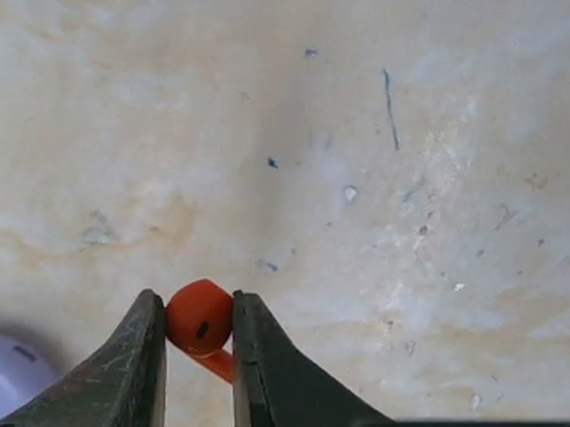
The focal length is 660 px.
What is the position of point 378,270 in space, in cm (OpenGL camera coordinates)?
(3.0, -1.8, -21.6)

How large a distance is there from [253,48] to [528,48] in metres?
0.079

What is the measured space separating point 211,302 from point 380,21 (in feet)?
0.330

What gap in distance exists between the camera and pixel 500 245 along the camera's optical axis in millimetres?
212

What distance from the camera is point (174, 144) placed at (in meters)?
0.206

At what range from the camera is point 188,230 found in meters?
0.214

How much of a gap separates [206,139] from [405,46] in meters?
0.065

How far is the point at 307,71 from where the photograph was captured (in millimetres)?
198

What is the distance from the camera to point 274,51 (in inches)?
7.74

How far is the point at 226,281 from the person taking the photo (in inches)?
8.62

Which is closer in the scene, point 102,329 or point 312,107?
point 312,107

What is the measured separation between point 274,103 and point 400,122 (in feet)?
0.125

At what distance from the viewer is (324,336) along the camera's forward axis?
0.224 metres

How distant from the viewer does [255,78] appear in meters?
0.199

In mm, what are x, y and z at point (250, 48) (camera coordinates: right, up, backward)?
(-11, 49, -197)

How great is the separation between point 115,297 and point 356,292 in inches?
3.20

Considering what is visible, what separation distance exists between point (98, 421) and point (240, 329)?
0.144 feet

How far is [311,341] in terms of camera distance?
0.224 metres

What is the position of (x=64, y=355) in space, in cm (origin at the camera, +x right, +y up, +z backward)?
(-7.9, -5.1, -23.0)
